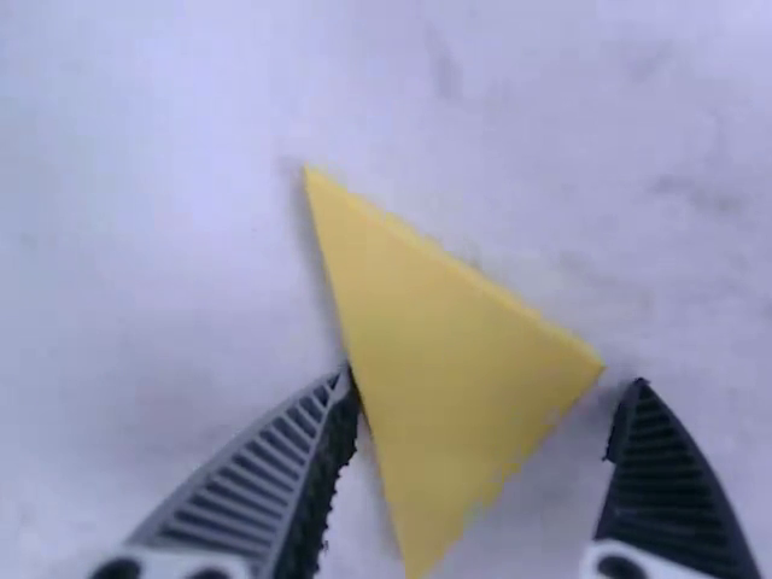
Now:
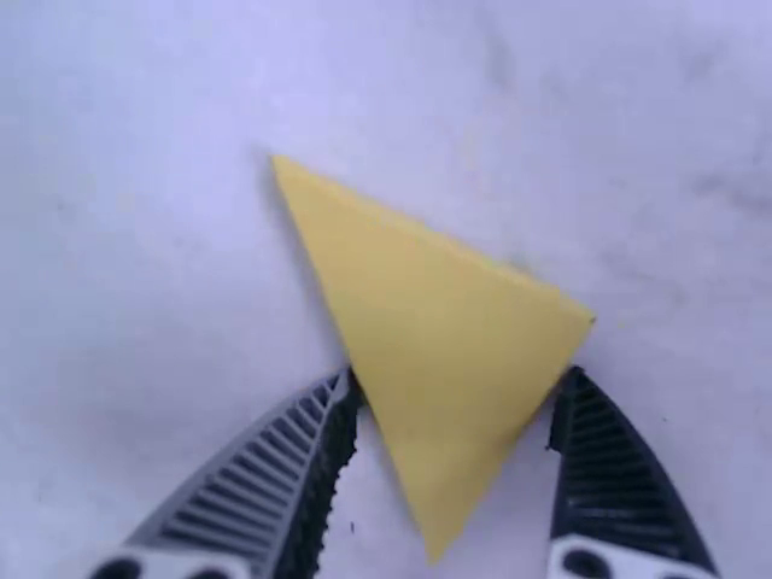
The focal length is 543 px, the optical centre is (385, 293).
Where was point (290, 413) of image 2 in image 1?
on the gripper
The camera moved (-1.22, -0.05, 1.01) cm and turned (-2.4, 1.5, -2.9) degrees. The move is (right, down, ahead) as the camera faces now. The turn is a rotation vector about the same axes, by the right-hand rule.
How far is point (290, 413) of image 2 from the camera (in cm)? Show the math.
Same point in image 1: it moves with the camera, so can't triangulate
Depth by eye: about 10.6 cm
